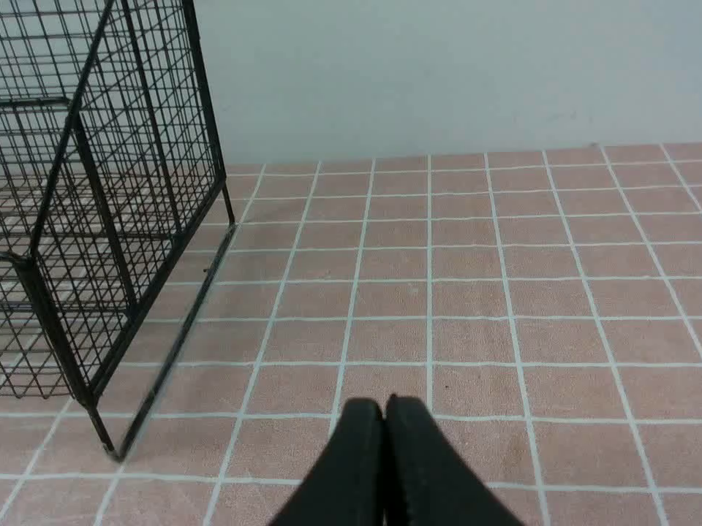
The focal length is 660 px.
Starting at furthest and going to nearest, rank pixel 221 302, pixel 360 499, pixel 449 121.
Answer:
pixel 449 121
pixel 221 302
pixel 360 499

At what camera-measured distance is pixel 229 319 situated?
51.2cm

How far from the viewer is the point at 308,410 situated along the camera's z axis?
423 millimetres

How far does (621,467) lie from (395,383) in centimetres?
14.4

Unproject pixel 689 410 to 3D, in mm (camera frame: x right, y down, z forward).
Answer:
(204, 89, 397)

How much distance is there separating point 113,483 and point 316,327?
176 millimetres

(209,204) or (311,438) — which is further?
(209,204)

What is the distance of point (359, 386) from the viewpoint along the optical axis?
0.438 meters

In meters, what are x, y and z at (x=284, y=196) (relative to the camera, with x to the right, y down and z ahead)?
(-0.069, -0.069, 0.685)

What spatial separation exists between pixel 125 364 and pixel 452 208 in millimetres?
326

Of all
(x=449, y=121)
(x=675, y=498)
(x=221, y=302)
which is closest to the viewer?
(x=675, y=498)

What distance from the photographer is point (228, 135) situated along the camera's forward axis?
76.3cm

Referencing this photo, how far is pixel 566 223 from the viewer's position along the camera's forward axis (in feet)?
1.935

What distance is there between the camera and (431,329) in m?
0.481

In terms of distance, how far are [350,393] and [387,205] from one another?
0.261m

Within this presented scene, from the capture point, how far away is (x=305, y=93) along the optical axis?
72.6 cm

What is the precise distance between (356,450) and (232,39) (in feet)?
2.181

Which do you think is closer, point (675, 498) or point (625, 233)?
point (675, 498)

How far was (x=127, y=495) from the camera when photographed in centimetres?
37.5

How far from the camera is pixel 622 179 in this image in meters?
0.650

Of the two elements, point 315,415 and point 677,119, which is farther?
point 677,119

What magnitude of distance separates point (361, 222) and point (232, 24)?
0.822 ft

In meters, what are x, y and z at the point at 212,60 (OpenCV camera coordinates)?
(-0.146, -0.214, 0.710)
